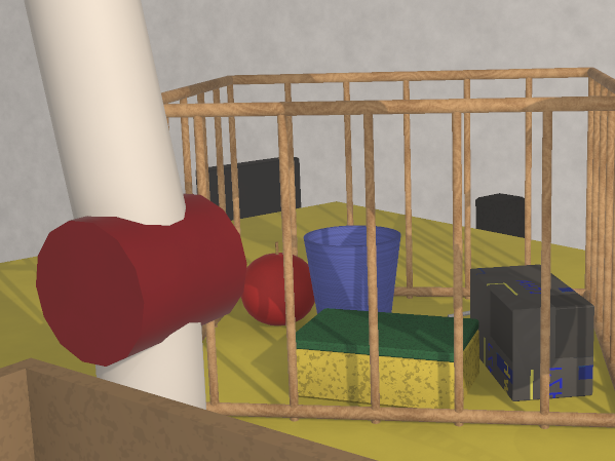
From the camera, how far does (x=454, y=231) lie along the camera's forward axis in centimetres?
57.7

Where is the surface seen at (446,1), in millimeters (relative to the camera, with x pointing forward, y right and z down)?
(2729, 383, -633)

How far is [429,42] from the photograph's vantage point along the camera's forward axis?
2.77 m

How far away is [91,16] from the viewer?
46.1 cm

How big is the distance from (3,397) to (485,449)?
297 mm

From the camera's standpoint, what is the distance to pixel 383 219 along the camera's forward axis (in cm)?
120.7

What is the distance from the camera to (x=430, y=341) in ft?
2.08

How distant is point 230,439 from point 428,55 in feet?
8.39

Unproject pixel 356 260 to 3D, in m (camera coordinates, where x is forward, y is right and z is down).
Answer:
(0.723, 0.036, 0.022)

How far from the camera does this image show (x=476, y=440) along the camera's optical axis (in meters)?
0.58

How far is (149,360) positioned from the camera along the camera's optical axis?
480 mm

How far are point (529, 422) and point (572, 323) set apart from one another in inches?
2.93

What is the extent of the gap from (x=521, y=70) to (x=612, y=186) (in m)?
0.17

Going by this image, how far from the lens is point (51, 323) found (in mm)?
486

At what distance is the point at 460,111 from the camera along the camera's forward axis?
560 millimetres

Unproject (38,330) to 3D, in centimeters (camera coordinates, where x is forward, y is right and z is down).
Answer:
(82.5, -22.0, 8.2)
